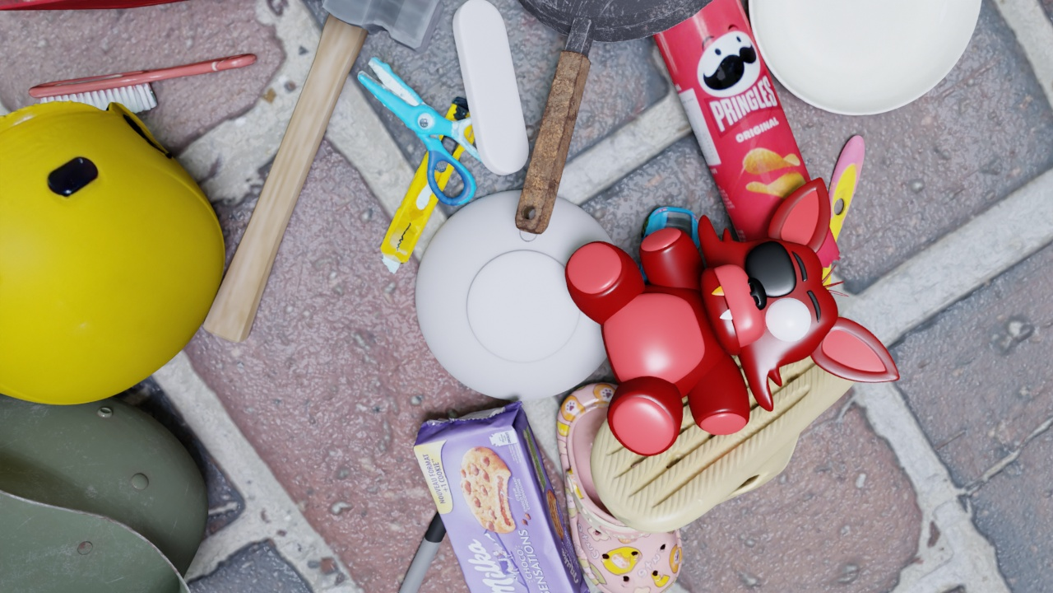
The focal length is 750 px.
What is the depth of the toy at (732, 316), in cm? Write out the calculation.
Edge pixels: (609, 429), (884, 345)
True size across the view ≈ 20.5 cm
Size in pixels = sqrt((884 - 609)^2 + (429 - 345)^2) = 288 px
Depth = focal length * true size / size in pixels = 750 * 20.5 / 288 = 53.4 cm
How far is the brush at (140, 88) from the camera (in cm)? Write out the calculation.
Edge pixels: (29, 94), (255, 61)
True size across the view ≈ 17.9 cm
Size in pixels = sqrt((255 - 29)^2 + (94 - 61)^2) = 228 px
Depth = focal length * true size / size in pixels = 750 * 17.9 / 228 = 58.9 cm
